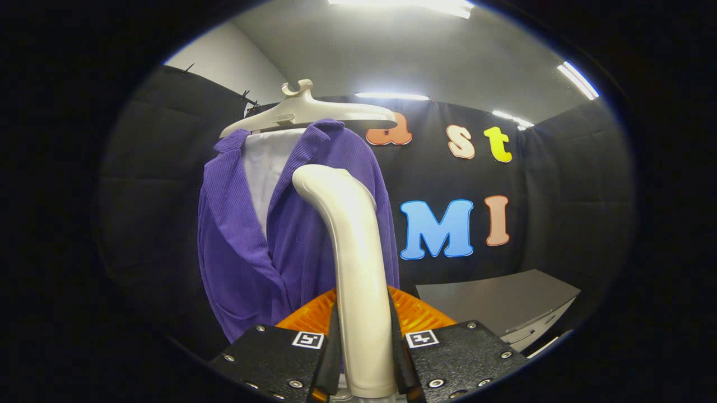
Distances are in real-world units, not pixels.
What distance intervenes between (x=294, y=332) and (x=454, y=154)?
38.51 inches

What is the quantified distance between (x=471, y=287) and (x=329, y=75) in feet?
10.54

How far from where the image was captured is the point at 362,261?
0.11 metres

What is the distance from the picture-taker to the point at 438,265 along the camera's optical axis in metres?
0.78

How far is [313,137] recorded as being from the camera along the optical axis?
21.3 centimetres

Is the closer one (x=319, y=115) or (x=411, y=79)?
(x=319, y=115)

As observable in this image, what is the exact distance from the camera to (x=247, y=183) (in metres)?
0.26

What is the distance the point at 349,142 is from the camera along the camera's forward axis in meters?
0.23

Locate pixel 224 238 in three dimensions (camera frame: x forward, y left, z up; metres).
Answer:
(0.199, 0.196, -0.048)

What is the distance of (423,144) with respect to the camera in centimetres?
82.7

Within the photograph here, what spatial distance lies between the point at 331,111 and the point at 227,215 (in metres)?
0.25

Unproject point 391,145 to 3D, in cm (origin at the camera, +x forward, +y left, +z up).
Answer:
(83.1, -12.8, 35.1)

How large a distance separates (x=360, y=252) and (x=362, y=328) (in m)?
0.06

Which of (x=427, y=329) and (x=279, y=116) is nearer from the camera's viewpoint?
(x=427, y=329)

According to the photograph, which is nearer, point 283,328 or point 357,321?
point 283,328

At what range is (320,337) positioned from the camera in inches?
2.45

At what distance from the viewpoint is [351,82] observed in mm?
2244
